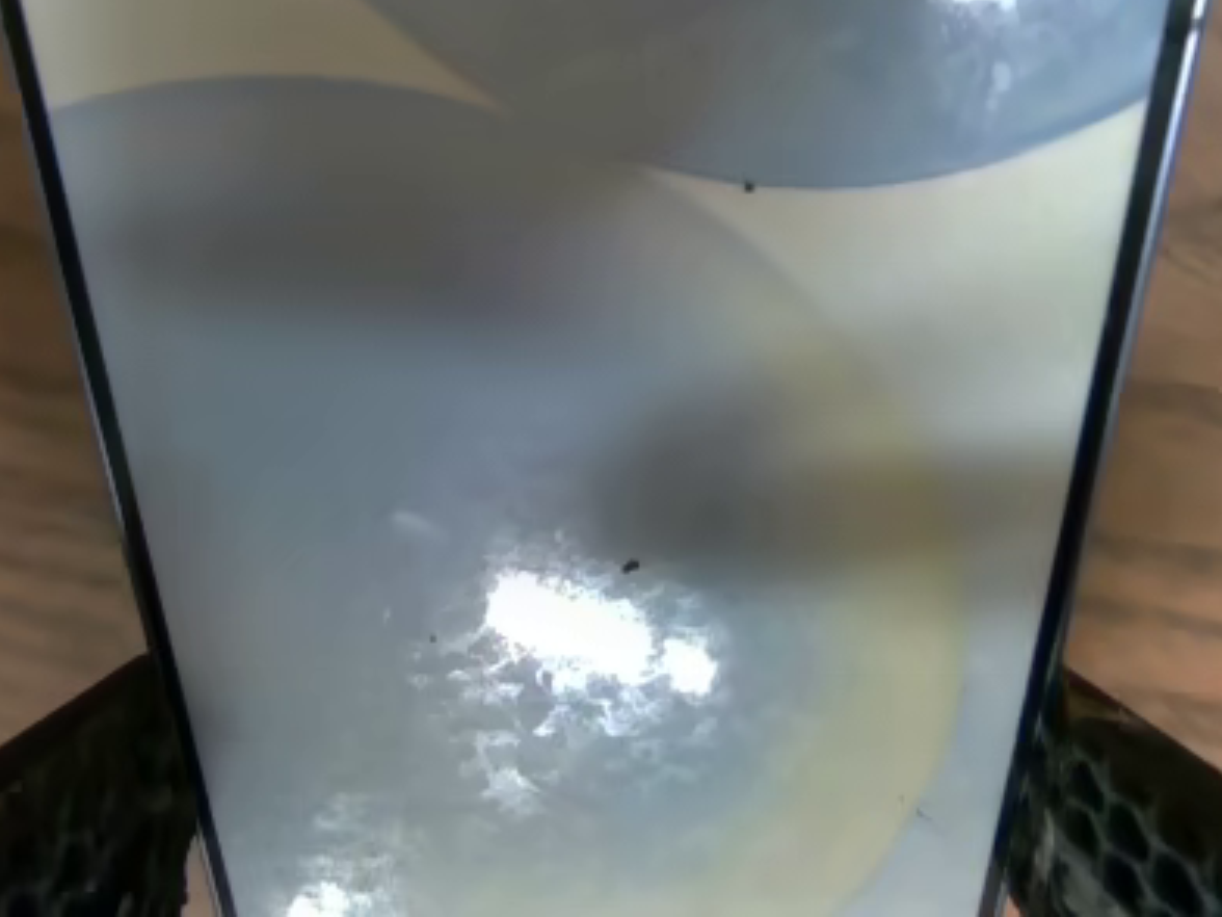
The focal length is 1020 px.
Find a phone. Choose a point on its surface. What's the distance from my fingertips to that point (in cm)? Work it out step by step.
Where the fingertips would meet: pixel (613, 716), depth ≈ 9.5 cm
Phone: pixel (603, 126), depth ≈ 6.2 cm
Forward = object depth − fingertip depth = 6.2 − 9.5 = -3.3 cm
Right of the fingertips ≈ 0.0 cm
Down from the fingertips ≈ -4.8 cm
Straight-line distance = √(forward² + right² + down²) = √((-3.3)² + 0.0² + (-4.8)²) = 5.8 cm
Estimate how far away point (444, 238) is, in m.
0.065
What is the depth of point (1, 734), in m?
0.108
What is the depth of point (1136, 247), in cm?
6.4
